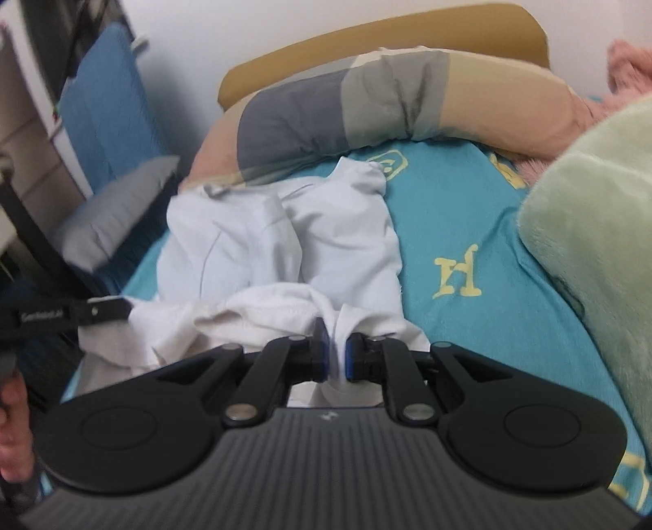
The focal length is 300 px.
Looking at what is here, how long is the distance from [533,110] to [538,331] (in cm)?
27.9

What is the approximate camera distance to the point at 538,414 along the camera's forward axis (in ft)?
0.159

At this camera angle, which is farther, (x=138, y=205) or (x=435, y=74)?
(x=138, y=205)

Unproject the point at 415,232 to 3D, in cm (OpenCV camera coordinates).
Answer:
(7.1, -2.1, 25.4)

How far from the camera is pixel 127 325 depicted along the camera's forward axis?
17.7 cm

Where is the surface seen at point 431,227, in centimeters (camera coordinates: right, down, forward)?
(8.5, -2.5, 25.3)

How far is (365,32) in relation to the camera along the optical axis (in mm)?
553

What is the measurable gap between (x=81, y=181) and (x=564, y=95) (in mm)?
1953

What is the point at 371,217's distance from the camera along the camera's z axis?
0.251 m

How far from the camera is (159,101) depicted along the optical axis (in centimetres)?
90.0

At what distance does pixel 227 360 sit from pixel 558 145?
1.248 ft

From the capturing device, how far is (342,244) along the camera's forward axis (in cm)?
23.1

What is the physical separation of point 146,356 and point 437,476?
189 millimetres

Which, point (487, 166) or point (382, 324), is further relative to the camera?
point (487, 166)

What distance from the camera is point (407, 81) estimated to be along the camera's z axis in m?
0.332

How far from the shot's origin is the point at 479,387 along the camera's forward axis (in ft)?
0.204

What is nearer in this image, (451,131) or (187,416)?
(187,416)

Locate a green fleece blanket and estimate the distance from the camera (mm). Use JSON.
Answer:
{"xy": [591, 212], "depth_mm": 121}
